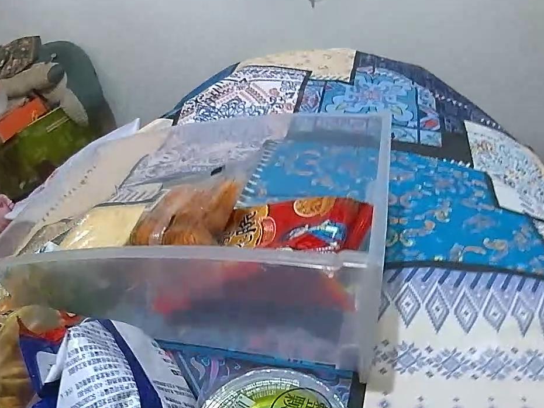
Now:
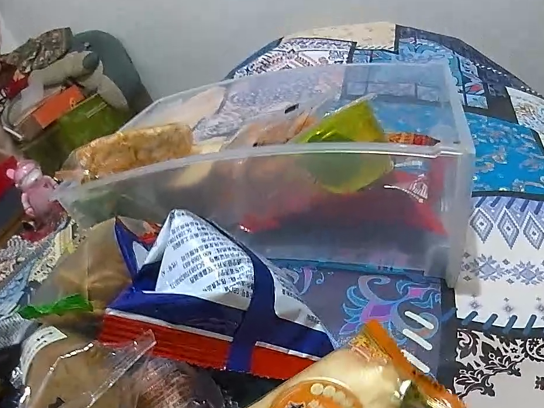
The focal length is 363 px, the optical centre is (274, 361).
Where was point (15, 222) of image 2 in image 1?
out of view
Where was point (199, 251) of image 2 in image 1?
[91, 381]
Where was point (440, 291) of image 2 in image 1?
[350, 389]
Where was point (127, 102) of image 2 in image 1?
[88, 117]
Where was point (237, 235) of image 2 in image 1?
[148, 323]
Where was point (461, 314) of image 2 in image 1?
out of view
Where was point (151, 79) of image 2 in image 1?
[115, 93]
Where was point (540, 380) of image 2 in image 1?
out of view
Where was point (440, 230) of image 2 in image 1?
[348, 334]
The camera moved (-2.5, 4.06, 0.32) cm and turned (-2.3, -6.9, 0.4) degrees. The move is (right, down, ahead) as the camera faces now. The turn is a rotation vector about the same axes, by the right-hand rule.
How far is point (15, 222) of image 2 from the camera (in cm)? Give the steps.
In image 1: out of view, so can't triangulate
Estimated depth ≈ 87.5 cm
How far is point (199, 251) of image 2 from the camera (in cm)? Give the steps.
In image 1: (91, 381)
Lens distortion: too large to triangulate
Estimated depth ≈ 11.9 cm
